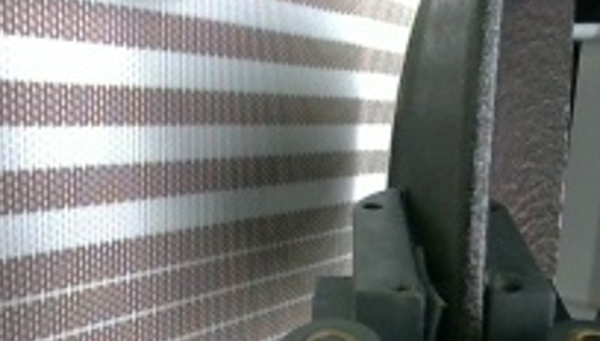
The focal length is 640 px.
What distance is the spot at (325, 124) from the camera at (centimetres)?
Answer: Close to 26.3 cm.
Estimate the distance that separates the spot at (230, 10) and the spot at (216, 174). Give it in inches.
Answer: It's about 2.2 in.
